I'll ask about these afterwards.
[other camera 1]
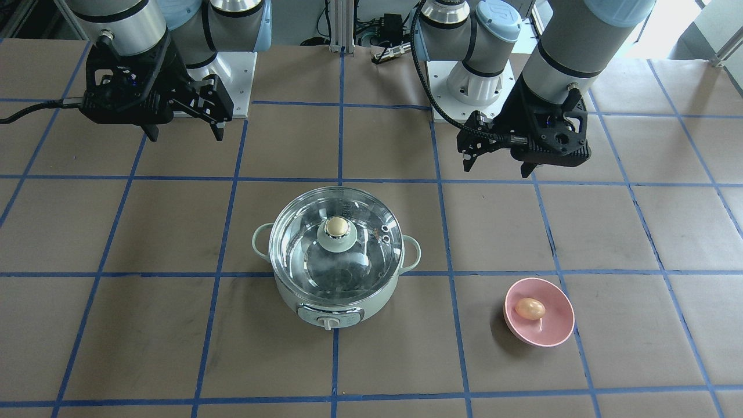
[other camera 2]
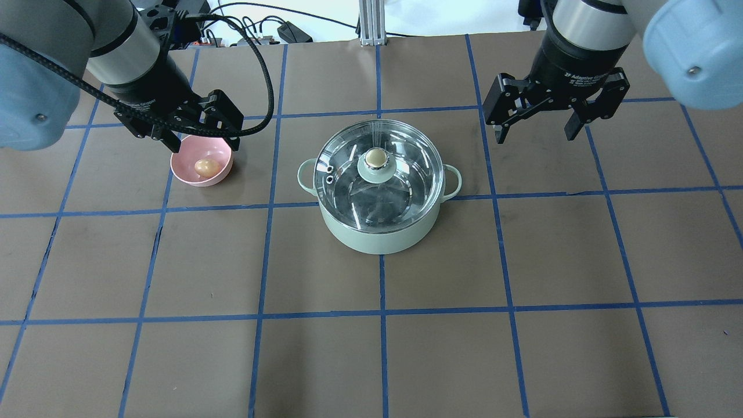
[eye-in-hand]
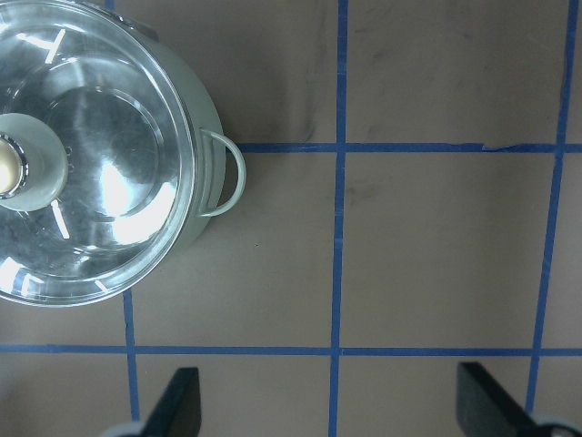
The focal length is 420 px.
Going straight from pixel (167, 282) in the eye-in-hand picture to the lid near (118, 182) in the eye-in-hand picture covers 13.2 centimetres.
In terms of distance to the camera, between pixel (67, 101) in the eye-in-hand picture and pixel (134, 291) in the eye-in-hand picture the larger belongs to pixel (134, 291) in the eye-in-hand picture.
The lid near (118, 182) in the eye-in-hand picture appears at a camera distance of 42.4 centimetres.
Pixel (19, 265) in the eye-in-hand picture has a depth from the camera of 36.7 centimetres.
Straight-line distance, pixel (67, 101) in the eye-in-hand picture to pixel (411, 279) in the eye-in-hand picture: 40.9 centimetres.
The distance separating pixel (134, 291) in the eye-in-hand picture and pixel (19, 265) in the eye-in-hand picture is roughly 14.2 centimetres.
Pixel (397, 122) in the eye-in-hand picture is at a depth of 45.3 centimetres.
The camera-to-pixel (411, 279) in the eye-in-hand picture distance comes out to 48.5 centimetres.
